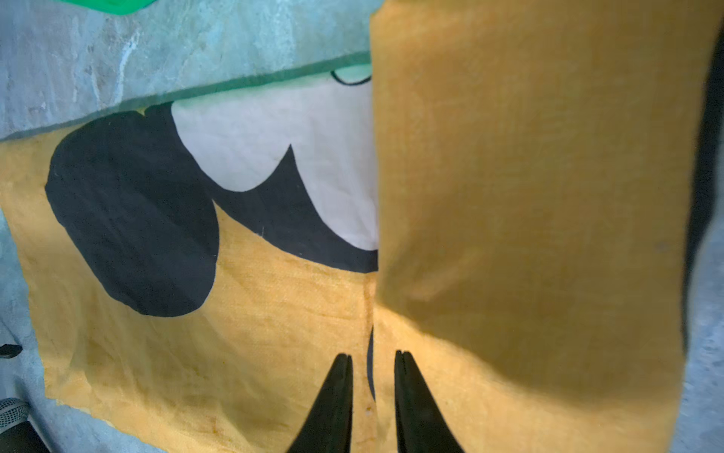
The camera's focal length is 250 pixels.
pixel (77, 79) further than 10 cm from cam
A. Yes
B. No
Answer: A
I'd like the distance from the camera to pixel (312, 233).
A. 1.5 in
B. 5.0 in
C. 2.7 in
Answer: B
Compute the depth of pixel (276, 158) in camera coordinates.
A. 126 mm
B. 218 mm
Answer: A
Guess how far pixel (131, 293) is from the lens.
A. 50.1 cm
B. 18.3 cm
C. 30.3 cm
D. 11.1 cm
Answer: B
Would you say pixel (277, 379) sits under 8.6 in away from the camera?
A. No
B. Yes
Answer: B
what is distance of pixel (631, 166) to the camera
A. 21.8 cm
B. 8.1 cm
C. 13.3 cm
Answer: B
